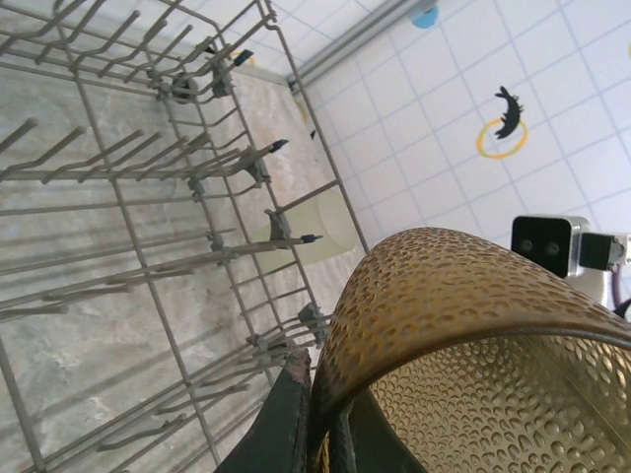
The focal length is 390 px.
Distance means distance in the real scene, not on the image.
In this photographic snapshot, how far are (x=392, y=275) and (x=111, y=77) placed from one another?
0.41 metres

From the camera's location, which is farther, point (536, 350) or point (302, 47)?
point (302, 47)

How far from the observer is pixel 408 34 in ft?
2.29

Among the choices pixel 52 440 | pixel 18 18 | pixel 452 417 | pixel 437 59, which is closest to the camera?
pixel 452 417

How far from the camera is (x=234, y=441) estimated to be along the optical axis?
0.36 metres

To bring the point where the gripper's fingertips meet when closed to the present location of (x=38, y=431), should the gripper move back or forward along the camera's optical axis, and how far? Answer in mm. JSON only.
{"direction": "forward", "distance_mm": 156}

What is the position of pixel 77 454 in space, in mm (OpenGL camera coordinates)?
(-163, -149, -263)

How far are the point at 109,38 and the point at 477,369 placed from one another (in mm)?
454

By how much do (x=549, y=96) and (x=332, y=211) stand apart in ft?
1.45

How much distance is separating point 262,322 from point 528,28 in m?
0.61

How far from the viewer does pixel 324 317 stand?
410mm

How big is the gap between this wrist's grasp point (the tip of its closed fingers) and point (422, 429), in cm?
5.0

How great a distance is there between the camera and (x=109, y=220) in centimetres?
34.7

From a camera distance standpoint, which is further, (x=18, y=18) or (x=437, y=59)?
(x=437, y=59)

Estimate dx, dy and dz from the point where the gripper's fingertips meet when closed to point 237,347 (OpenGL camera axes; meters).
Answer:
(-0.084, -0.083, -0.316)

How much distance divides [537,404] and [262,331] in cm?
37.0

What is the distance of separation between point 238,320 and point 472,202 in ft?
1.59

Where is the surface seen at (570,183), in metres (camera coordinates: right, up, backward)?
(0.416, 0.089, -0.622)

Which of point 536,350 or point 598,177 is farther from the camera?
point 598,177

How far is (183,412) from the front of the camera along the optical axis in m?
0.34

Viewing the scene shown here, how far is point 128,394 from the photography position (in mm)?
305

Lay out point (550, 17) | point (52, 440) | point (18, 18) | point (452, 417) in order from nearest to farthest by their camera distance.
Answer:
point (452, 417) < point (52, 440) < point (18, 18) < point (550, 17)

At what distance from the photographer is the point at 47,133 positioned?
33.0 centimetres

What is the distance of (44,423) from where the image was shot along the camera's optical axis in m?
0.26

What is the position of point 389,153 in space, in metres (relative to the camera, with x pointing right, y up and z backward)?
(0.148, 0.166, -0.754)

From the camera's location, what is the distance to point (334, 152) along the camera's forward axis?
0.81 metres

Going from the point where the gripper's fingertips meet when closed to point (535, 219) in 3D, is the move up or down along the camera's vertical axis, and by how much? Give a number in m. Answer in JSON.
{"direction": "up", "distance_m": 0.046}
